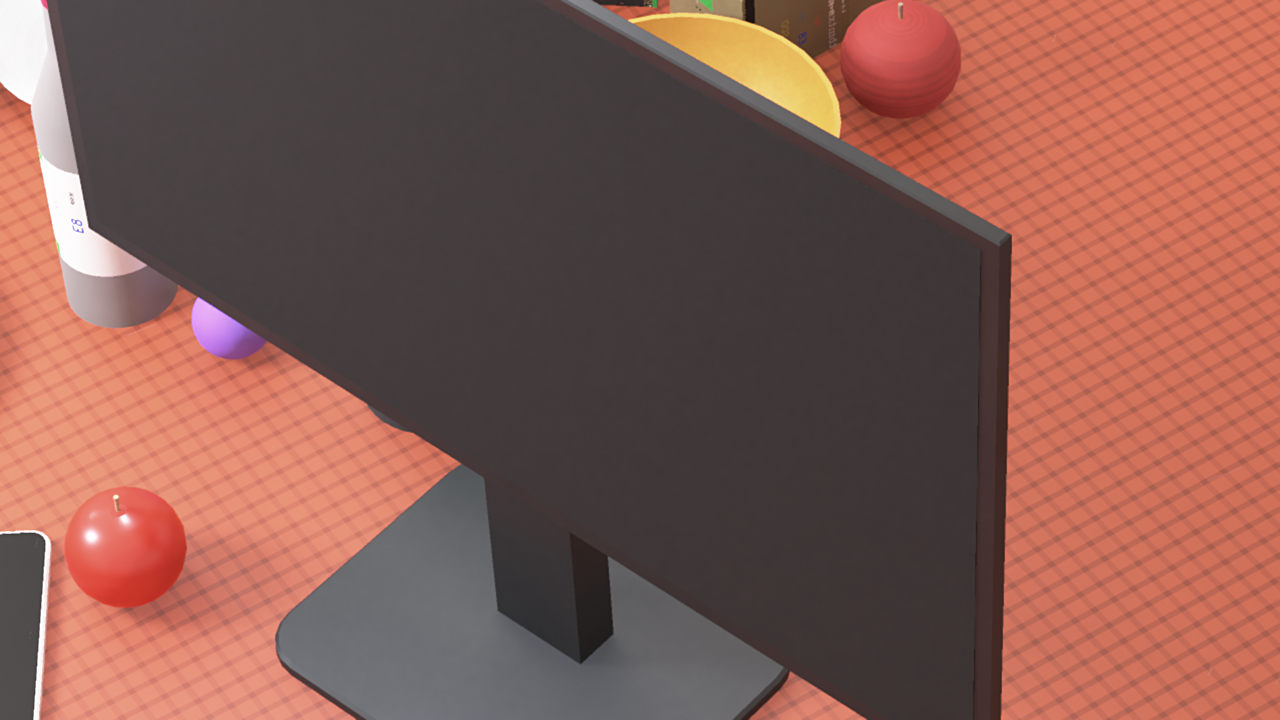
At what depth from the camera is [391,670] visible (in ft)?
7.484

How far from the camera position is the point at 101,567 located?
2292mm

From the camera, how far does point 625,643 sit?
2286 mm

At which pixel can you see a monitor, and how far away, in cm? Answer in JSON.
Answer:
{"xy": [582, 351], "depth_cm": 207.4}

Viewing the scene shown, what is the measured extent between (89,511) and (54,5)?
0.853ft

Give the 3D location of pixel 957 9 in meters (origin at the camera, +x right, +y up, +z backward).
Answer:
(0.179, 0.197, -2.601)

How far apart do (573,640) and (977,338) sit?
0.469m

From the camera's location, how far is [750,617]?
2115mm

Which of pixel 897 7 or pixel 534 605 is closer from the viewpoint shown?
pixel 534 605

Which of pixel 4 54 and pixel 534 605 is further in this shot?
pixel 4 54

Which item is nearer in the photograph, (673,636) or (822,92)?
(673,636)

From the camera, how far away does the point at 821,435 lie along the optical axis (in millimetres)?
1980

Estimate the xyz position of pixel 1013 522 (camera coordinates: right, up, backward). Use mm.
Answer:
(189, -82, -2342)

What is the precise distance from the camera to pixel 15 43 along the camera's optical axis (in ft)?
8.519

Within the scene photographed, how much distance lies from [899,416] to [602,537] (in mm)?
274

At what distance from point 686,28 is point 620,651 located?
0.403 m

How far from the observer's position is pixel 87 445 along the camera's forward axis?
2.405 meters

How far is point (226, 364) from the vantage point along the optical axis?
2440 mm
